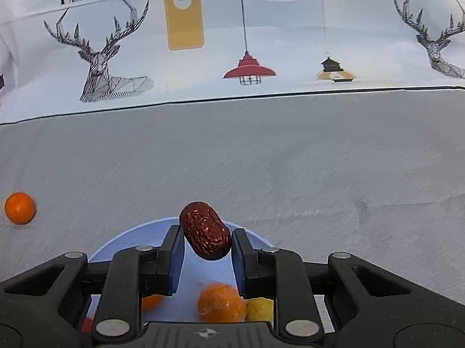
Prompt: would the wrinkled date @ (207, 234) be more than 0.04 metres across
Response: no

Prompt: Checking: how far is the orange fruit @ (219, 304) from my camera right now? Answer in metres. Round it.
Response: It's 0.21 metres away.

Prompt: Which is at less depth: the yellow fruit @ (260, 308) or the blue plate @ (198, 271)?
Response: Should be the yellow fruit.

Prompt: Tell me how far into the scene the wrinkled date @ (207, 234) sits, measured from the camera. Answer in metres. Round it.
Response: 0.14 metres, roughly.

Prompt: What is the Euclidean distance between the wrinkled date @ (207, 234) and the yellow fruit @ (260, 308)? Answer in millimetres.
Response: That's roughly 118 millimetres.

